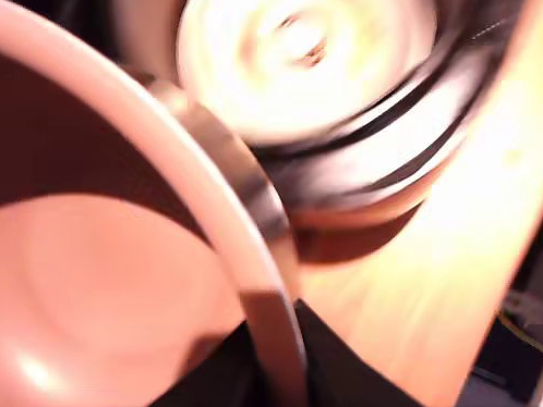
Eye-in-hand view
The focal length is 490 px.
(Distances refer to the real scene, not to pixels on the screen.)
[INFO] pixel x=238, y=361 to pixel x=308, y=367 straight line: 0.014 metres
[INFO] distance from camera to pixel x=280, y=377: 0.096 metres
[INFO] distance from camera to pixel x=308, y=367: 0.098 metres
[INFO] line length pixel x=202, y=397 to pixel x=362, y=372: 0.029 metres
